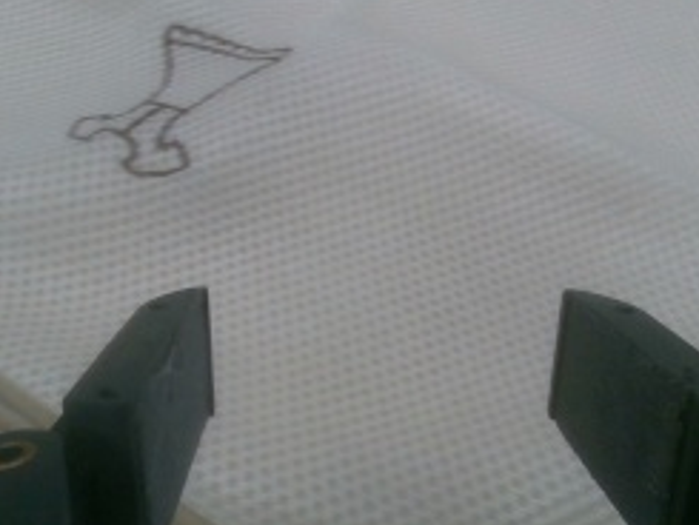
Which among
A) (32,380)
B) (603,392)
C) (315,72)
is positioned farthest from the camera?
(315,72)

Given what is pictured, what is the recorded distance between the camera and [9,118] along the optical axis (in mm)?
215

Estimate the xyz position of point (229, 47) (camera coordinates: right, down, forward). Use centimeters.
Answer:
(-4.6, -8.2, 23.7)

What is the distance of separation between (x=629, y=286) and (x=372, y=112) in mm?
105

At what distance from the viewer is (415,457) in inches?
6.62

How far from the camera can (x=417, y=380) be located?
0.589ft

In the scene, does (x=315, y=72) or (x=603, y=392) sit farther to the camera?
(x=315, y=72)

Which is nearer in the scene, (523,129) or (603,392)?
(603,392)

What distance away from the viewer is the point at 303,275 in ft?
0.635

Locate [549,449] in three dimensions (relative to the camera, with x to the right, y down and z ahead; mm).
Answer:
(55, 52, 172)

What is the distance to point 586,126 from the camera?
0.232 meters

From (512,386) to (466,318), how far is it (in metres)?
0.024

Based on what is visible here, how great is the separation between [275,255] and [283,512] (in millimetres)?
77

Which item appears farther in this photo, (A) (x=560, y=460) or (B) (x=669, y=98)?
(B) (x=669, y=98)

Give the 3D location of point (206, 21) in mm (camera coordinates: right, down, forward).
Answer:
(-56, -94, 243)

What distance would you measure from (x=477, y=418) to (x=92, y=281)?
122mm

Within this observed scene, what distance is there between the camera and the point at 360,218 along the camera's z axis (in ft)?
0.672

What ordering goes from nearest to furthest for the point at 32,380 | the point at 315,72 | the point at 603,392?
the point at 603,392 → the point at 32,380 → the point at 315,72

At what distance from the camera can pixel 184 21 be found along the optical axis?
0.243m

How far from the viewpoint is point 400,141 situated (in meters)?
0.221

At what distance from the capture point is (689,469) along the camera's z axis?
0.072 m

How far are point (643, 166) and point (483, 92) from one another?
6.3cm

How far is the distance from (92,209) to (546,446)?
0.509ft
